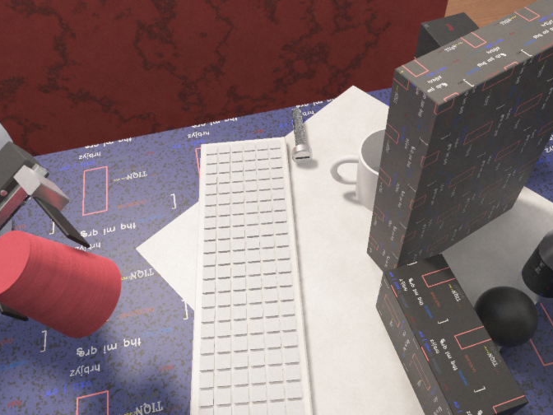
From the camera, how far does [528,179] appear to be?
2.269ft

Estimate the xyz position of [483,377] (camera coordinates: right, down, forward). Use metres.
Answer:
(0.191, 0.157, 0.452)

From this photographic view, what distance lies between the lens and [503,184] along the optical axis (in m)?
0.579

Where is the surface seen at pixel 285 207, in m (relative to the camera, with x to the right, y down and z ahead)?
(0.013, -0.001, 0.676)

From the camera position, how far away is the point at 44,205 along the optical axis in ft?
1.267

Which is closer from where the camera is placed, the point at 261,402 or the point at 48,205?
the point at 48,205

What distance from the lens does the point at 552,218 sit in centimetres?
65.1

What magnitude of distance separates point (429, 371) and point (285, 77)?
870 millimetres

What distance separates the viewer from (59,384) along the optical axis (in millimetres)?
569

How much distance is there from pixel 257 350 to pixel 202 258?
144mm

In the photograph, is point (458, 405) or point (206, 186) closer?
point (458, 405)

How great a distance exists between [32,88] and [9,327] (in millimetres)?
642

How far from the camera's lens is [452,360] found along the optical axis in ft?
1.521

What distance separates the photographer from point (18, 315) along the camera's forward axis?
1.182 ft

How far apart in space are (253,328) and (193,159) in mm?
300

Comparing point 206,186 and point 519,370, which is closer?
point 519,370

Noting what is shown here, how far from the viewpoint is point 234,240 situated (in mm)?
646
